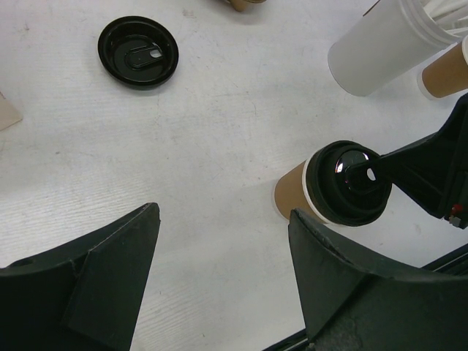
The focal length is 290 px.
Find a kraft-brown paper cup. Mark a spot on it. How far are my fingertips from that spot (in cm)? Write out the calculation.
Where the fingertips would meet: at (222, 211), depth ≈ 14.9 cm
Kraft-brown paper cup: at (444, 78), depth ≈ 50.0 cm
Ahead = object depth − fingertip depth = 50.0 − 14.9 = 35.1 cm
Right of the fingertips ≈ 37.8 cm
Down from the fingertips ≈ -19.3 cm
Straight-line distance = √(ahead² + right² + down²) = √(35.1² + 37.8² + (-19.3)²) = 55.1 cm
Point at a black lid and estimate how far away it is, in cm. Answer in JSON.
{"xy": [139, 50], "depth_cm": 34.7}
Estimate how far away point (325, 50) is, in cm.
47.4
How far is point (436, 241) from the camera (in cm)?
46.7
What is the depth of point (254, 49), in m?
0.420
